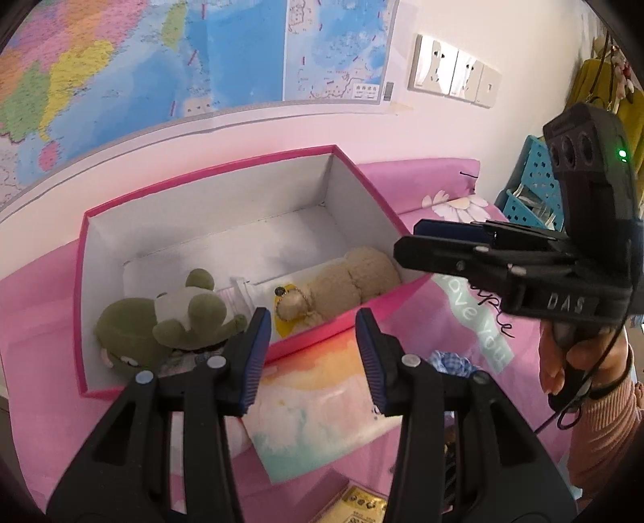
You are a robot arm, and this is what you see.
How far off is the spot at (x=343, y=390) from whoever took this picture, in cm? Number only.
15.0
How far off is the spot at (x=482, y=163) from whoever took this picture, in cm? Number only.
47.1
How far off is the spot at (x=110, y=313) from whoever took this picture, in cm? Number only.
14.2
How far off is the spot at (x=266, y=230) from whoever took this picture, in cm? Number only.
29.2
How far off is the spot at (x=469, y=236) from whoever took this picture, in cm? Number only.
14.6
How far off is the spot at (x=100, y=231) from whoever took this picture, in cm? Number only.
18.6
